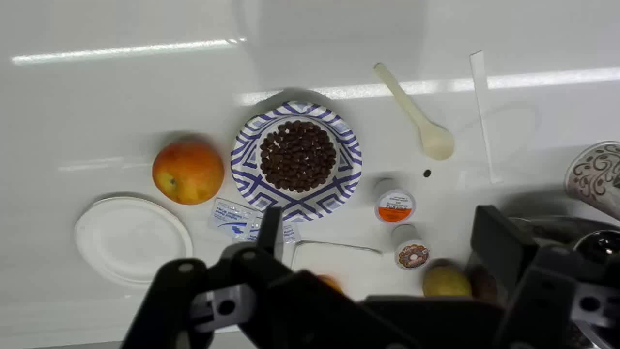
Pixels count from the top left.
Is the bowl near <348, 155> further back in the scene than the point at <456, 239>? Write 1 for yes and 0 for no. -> 0
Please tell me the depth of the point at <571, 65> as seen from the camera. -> 41.0 cm
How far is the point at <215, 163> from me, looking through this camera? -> 40.4 cm
